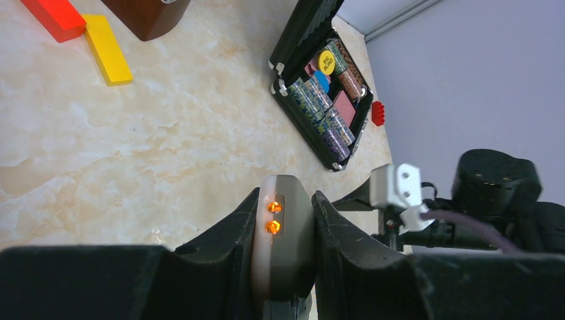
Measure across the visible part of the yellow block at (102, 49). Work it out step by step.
True span ≈ 2.7 cm
Edges: (93, 54), (117, 43)
Span in the image = √((117 - 93)² + (54 - 43)²) = 26 px
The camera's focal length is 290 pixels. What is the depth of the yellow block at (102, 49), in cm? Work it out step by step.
Distance = focal length × true span / span in the image = 290 × 2.7 / 26 = 30.1 cm
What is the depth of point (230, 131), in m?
0.418
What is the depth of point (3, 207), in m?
0.230
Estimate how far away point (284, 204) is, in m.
0.104
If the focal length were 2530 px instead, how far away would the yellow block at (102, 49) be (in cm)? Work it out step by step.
Distance = focal length × true span / span in the image = 2530 × 2.7 / 26 = 262.7 cm
